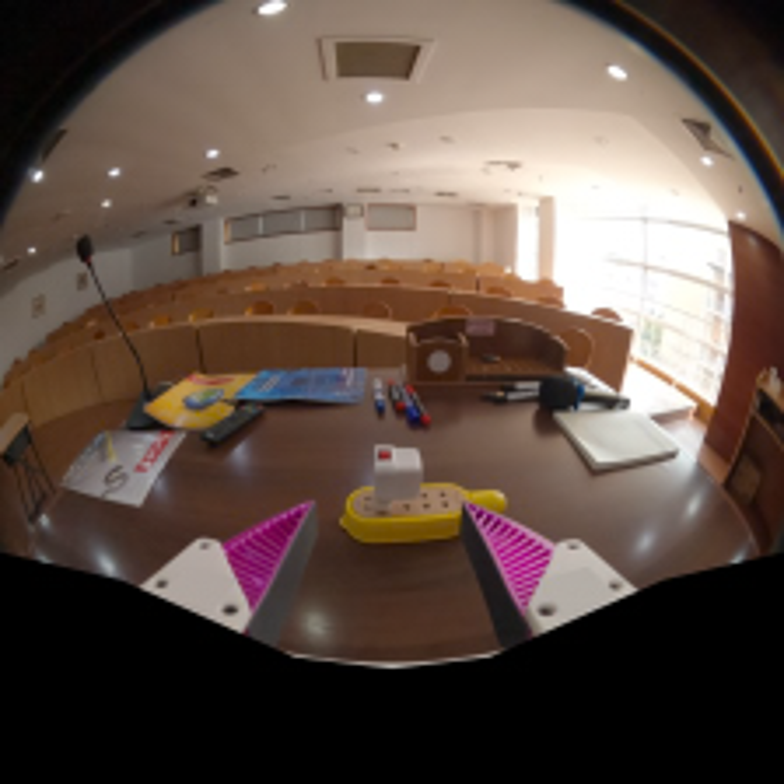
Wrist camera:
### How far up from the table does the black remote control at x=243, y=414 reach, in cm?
around 2.1 centimeters

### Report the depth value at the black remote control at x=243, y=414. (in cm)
around 52.2 centimeters

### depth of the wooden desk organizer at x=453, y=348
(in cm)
around 65.9 centimeters

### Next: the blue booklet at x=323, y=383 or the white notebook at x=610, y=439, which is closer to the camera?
the white notebook

